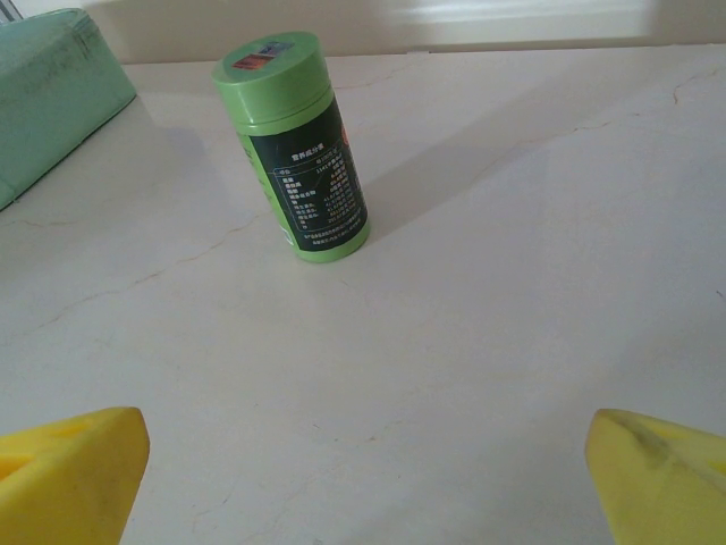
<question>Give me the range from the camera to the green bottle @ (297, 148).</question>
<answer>approximately 19.9 cm</answer>
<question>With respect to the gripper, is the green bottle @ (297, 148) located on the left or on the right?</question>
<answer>left</answer>
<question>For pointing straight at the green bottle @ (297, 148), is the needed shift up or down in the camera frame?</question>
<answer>up</answer>
